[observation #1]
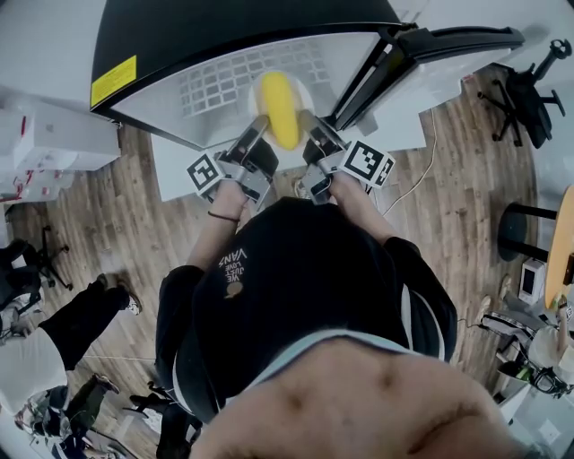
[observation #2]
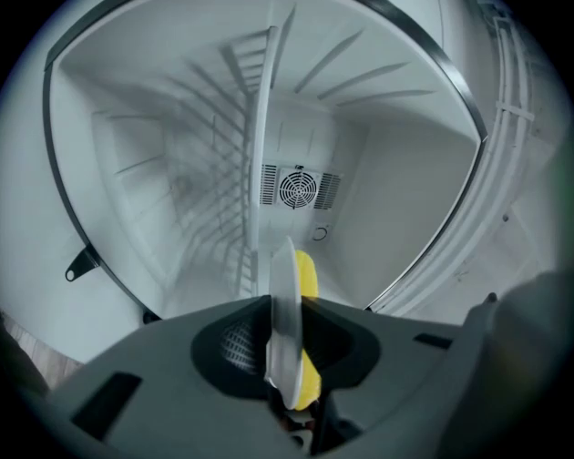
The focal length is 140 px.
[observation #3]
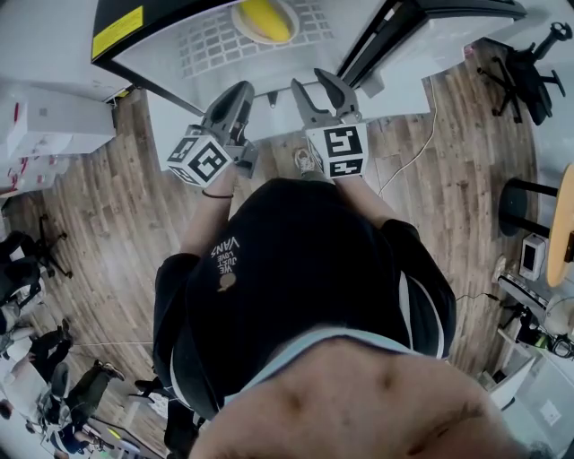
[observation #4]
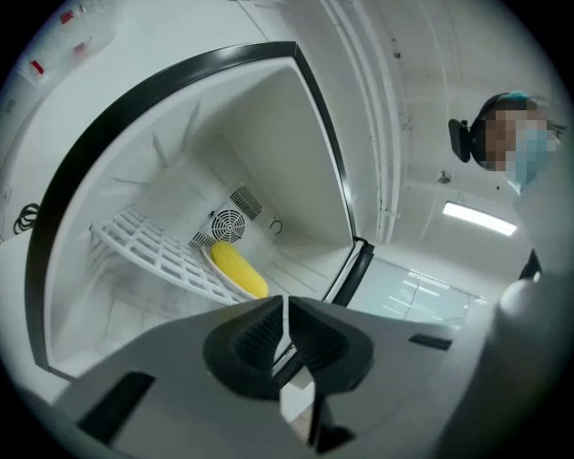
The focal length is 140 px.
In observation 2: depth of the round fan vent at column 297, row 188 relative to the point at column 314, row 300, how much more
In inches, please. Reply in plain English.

I'd say 7.3 inches.

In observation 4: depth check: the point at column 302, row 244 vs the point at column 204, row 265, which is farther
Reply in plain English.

It's the point at column 302, row 244.

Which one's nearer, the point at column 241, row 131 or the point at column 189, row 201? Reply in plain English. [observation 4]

Looks like the point at column 241, row 131.

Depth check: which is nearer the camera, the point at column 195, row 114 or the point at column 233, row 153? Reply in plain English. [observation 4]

The nearer one is the point at column 195, row 114.

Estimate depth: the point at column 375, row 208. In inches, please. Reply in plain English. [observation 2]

It's 9.5 inches away.

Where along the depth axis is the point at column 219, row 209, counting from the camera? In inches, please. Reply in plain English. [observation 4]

I'd say 11.2 inches.

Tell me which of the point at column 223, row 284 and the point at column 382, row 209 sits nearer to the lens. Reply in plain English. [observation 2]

It's the point at column 382, row 209.

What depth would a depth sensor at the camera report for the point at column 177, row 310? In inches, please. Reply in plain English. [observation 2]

Looks like 7.6 inches.

